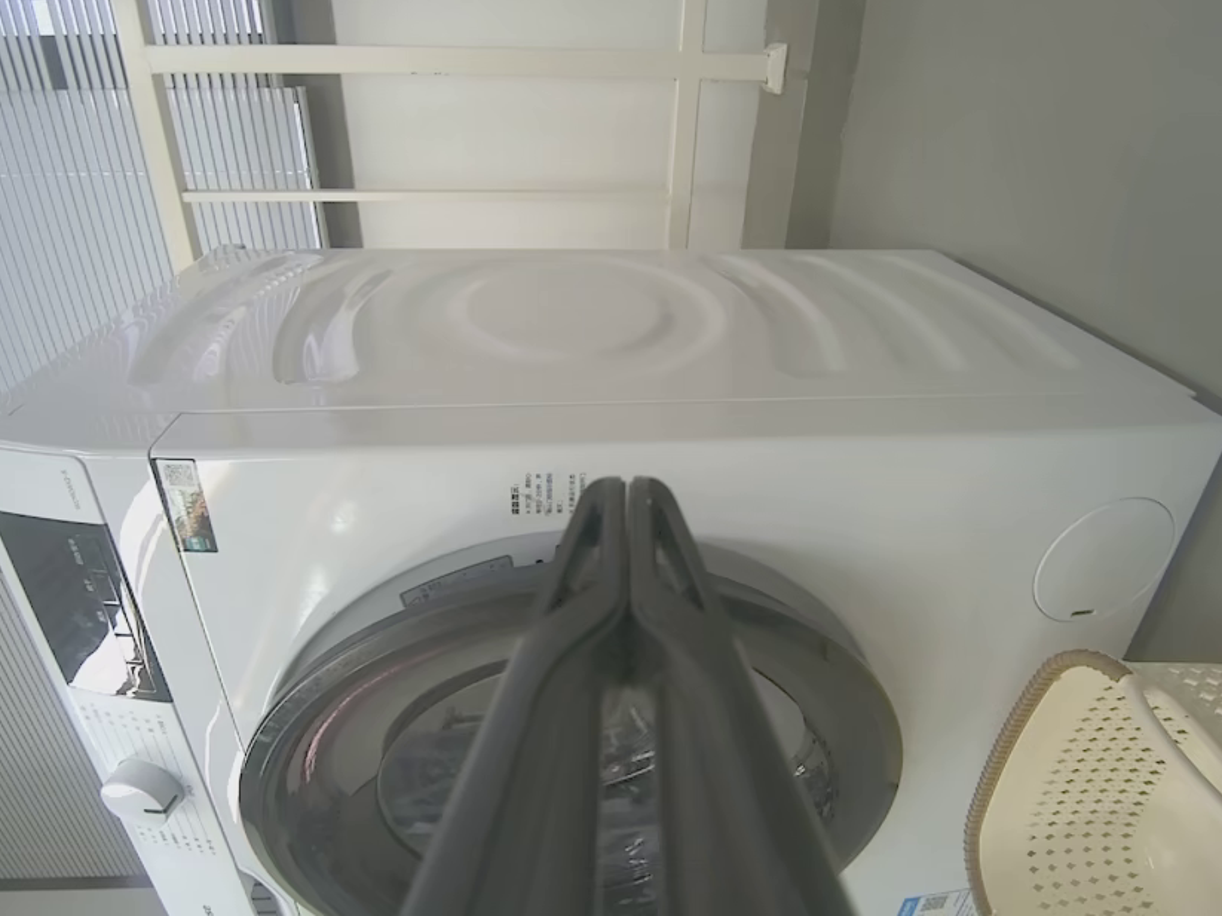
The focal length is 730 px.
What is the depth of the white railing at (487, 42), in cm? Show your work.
Actual span ≈ 80.6 cm
Edges: (122, 58), (703, 34)
Span in pixels = √((703 - 122)² + (58 - 34)²) = 581 px
Depth = focal length · actual span / span in pixels = 730 · 80.6 / 581 = 101.3 cm
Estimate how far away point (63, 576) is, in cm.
44.3
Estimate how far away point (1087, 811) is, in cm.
52.4
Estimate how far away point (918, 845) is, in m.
0.598
